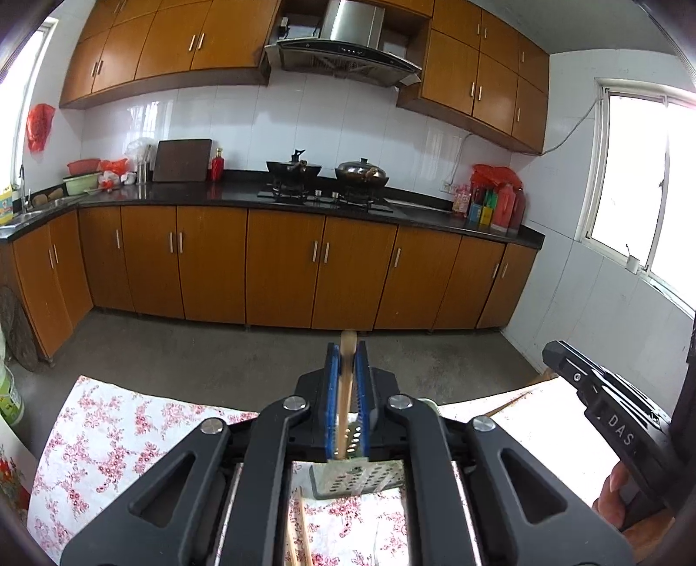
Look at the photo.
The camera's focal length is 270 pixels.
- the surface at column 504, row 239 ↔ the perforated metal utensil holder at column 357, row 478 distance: 68.2 inches
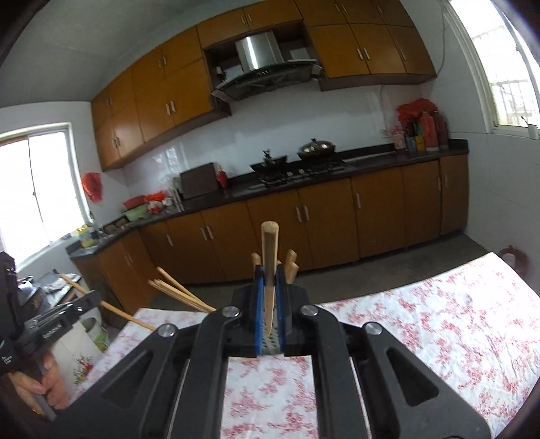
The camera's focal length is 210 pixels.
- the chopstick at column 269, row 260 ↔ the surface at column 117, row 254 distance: 75.1 inches
